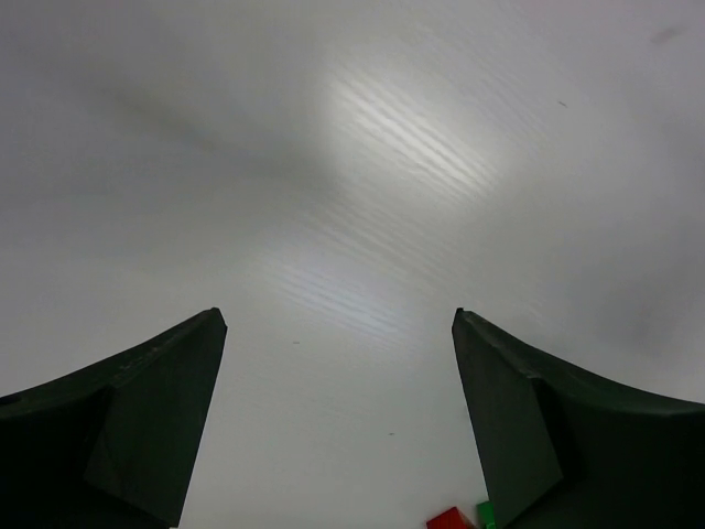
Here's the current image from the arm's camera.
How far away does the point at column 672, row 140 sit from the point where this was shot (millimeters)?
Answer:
That's 245 mm.
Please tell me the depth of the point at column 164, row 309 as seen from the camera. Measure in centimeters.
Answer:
The depth is 23 cm.
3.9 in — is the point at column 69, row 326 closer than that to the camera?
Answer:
No
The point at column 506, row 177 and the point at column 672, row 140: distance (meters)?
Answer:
approx 0.10 m
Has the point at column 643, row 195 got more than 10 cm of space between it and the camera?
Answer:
Yes
